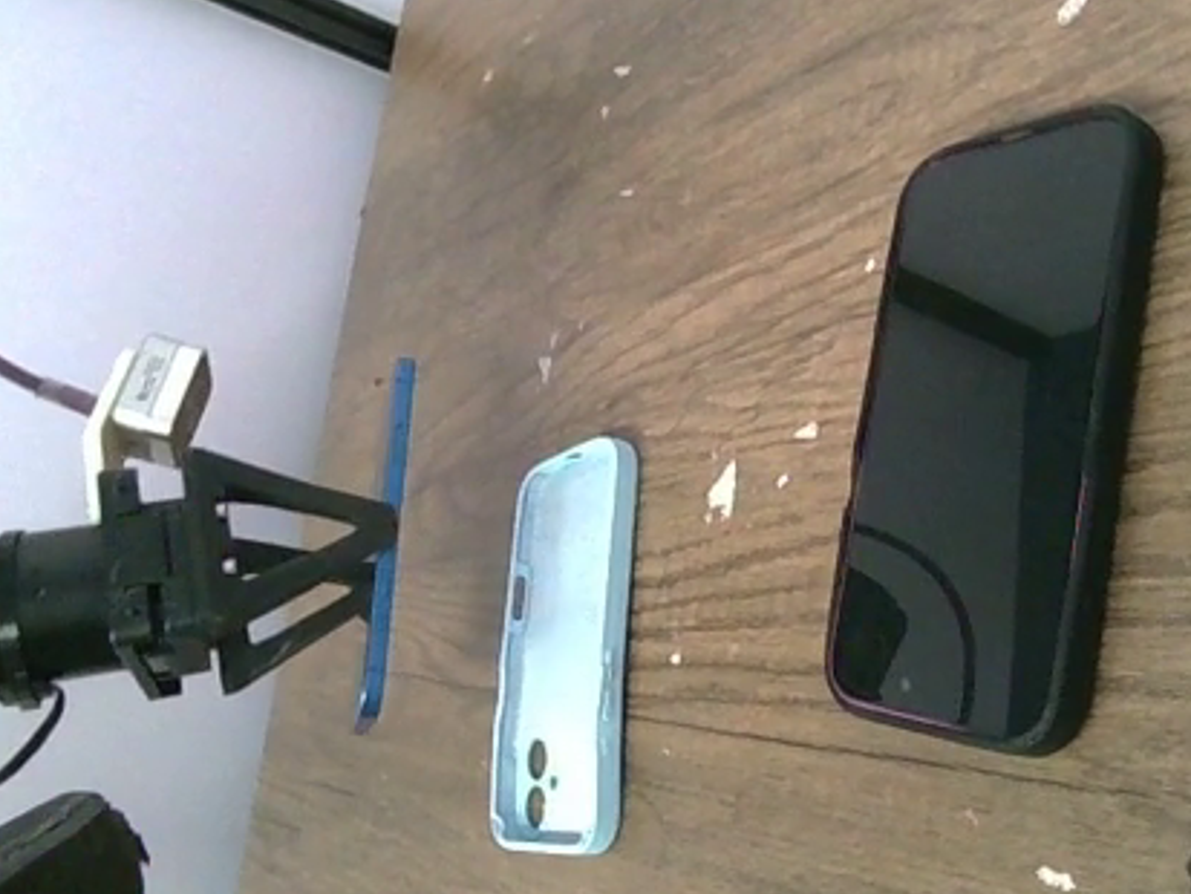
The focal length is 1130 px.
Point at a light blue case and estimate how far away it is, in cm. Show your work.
Location: (555, 777)
Edges: (552, 852), (572, 449)
Apparent size = sqrt((572 - 552)^2 + (852 - 449)^2) = 403 px
Actual size: about 15.4 cm
Distance = focal length * actual size / apparent size = 1130 * 15.4 / 403 = 43.2 cm
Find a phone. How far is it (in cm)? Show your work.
Location: (979, 532)
Edges: (949, 733), (1036, 125)
Apparent size = sqrt((1036 - 949)^2 + (733 - 125)^2) = 614 px
Actual size: about 14.9 cm
Distance = focal length * actual size / apparent size = 1130 * 14.9 / 614 = 27.4 cm
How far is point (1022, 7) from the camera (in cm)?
30.4
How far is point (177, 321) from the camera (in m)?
0.821
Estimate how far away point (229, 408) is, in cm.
83.3
